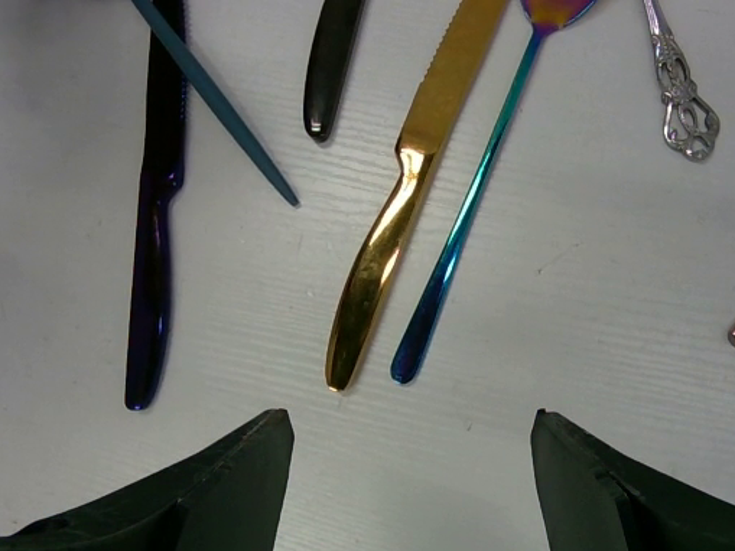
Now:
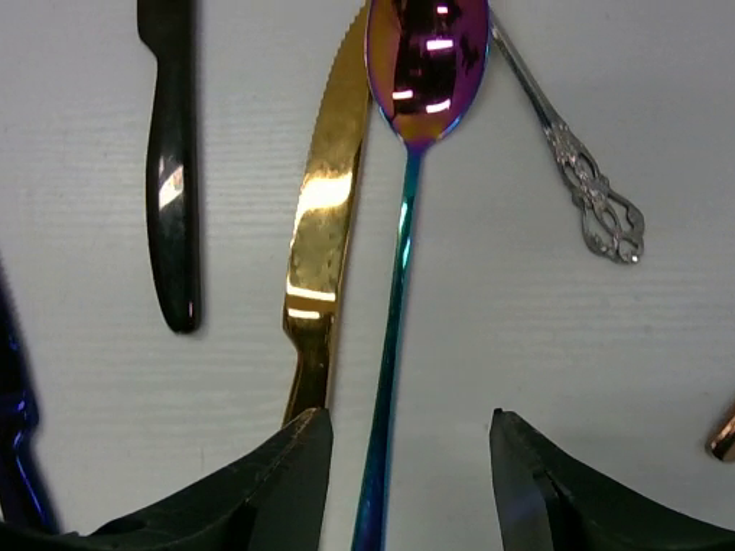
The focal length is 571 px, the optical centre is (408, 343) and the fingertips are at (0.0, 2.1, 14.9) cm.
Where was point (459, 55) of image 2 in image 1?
out of view
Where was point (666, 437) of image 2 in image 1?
[695, 319]
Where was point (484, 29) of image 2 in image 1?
out of view
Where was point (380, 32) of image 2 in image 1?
out of view
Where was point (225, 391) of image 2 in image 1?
[333, 190]
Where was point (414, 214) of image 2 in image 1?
[524, 85]
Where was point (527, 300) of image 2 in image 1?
[601, 174]
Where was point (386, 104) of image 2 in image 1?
out of view
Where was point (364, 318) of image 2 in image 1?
[461, 158]
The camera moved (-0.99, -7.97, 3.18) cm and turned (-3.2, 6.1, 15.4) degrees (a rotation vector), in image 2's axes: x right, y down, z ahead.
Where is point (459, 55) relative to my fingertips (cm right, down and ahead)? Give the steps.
Same point in image 1: out of view, so can't triangulate
Depth ~ 17.6 cm
Right of the camera = (x - centre x) * depth / focal length = (459 - 408) * 17.6 / 571 = 1.6 cm
Down from the camera = (y - centre y) * depth / focal length = (55 - 343) * 17.6 / 571 = -8.9 cm
Offset = (right, down, depth) - fingertips = (1.6, -8.9, 17.6) - (0.0, 2.1, 14.9) = (1.6, -11.0, 2.7) cm
Would closing now pinch that exact spot? no
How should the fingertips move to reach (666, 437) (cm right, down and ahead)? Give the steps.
Same point in image 1: (695, 319)
Lens distortion: small
Without the rotation = (695, 319) rotated by (3.2, -6.1, -15.4) degrees = (605, 224)
Parallax in y = 224 - 437 = -213 px
Pixels from centre = 224 - 343 = -119 px
Depth = (focal length * move down - pixels from centre * move ahead) / parallax = (571 * (-7.97) - (-119) * 3.18) / (-213) = (-4550.87 - (-378.42)) / (-213) = -4172.45 / (-213) = 19.6 cm
Right of the camera = (x - centre x) * depth / focal length = (666 - 408) * 19.6 / 571 = 8.9 cm
Down from the camera = (y - centre y) * depth / focal length = (437 - 343) * 19.6 / 571 = 3.2 cm
Offset = (right, down, depth) - fingertips = (8.9, 3.2, 19.6) - (0.0, 2.1, 14.9) = (8.9, 1.1, 4.7) cm
Would closing now pinch that exact spot? no
